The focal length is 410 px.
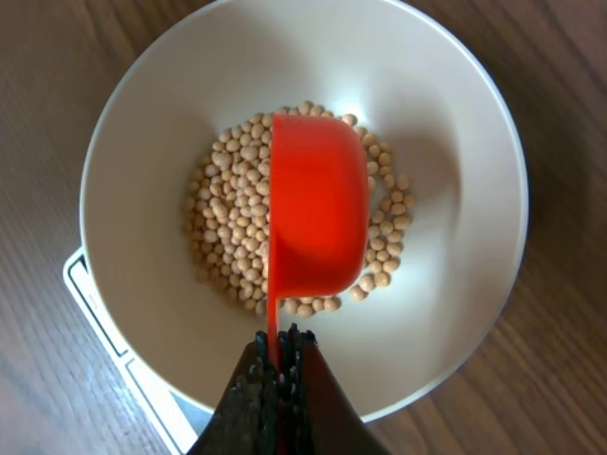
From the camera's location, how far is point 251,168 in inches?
8.17

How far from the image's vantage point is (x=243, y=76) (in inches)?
7.46

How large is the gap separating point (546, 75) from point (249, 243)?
18.9 cm

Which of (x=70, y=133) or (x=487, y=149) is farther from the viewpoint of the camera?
(x=70, y=133)

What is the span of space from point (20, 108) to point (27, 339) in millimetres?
166

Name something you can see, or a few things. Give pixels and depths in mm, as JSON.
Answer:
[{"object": "scoop", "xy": [314, 204], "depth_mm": 104}, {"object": "bowl", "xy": [463, 140], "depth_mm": 160}]

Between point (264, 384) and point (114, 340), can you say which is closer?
point (264, 384)

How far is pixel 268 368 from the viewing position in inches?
3.29

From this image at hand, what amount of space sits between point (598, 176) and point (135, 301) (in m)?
0.24

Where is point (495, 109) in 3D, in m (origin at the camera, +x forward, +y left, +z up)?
(0.142, -0.064, 0.040)

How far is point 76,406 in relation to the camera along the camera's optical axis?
0.27 metres

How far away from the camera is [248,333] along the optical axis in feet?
0.67

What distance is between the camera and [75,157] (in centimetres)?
27.2

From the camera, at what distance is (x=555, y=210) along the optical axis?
0.767 feet

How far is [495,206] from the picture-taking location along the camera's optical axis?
149mm

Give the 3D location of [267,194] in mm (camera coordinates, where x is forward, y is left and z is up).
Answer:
(204, 18, 17)

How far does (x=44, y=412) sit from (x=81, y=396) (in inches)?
1.26

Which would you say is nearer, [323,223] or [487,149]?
[323,223]
